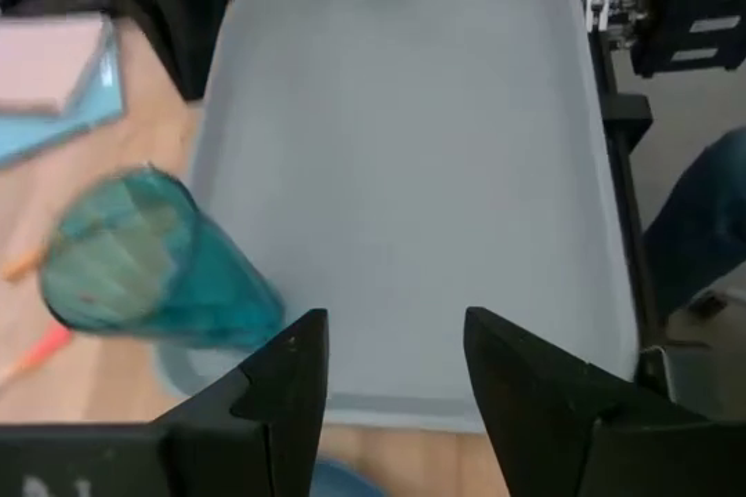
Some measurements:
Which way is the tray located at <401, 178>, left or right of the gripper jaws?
right

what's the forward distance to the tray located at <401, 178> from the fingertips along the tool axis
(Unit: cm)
27.8

